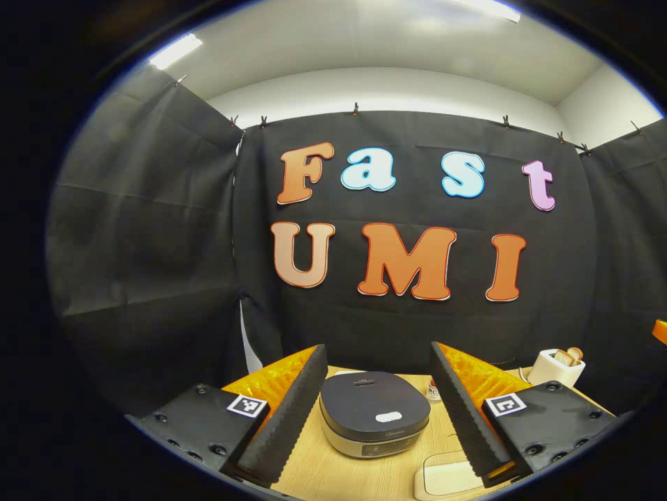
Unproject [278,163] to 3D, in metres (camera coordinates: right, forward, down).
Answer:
(-0.287, 1.009, -0.481)

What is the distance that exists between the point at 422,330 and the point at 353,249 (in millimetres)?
467

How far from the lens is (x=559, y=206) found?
585 millimetres

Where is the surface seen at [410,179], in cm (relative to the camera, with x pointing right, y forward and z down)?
(30.4, 81.9, -33.3)

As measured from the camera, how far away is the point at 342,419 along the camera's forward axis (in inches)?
11.36

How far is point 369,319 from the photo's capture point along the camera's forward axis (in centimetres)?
85.5

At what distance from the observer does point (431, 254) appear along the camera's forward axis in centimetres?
77.9

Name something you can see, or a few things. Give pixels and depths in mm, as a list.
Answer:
- dark-lidded rice cooker (374, 421): 281 mm

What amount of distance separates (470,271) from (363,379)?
60.3 cm

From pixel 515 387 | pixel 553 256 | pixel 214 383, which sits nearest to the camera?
pixel 515 387

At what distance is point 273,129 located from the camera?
1038mm

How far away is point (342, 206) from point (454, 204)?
453 millimetres

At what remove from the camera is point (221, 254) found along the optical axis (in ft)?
3.250

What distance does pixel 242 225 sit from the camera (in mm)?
1064

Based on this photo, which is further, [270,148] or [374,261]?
[270,148]

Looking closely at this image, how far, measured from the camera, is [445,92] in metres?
0.798

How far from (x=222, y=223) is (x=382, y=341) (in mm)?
969

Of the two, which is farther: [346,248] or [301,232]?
[301,232]
